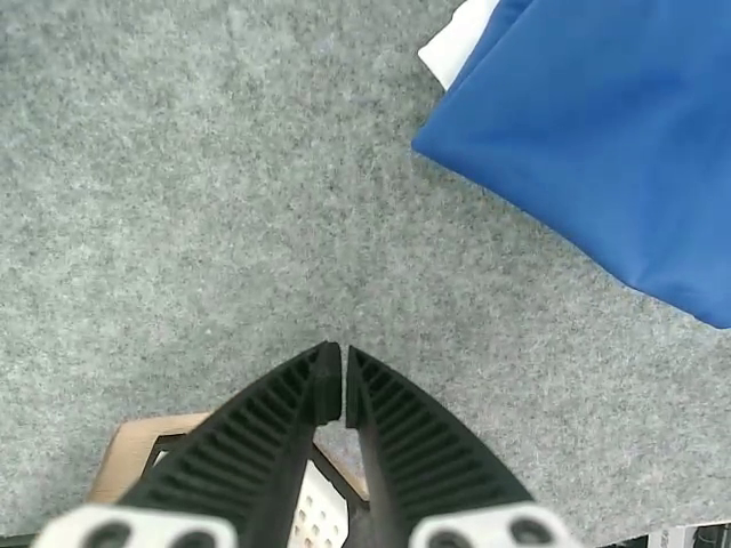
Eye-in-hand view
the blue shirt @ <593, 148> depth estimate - 0.187 m
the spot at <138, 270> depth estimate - 0.227 m
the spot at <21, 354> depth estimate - 0.236 m
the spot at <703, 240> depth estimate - 0.188 m
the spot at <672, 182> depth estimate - 0.187 m
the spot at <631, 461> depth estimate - 0.267 m
